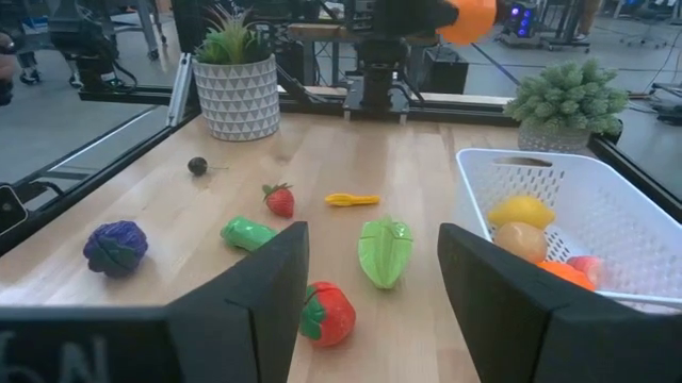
Prompt: If the end effector travels 100 millimetres straight along where it's pointed, does it stop short of the yellow lemon located at (524, 209)? Reply YES or NO.
Response: YES.

Prompt: Estimate how far the large strawberry located at (327, 315) sits to the left or right of the gripper tips. In mm, please.
Response: Left by 19 millimetres.

Prompt: The tiny dark fruit: still ahead of the fingertips after they advance 160 millimetres in the direction they face? Reply YES or NO.
Response: YES.

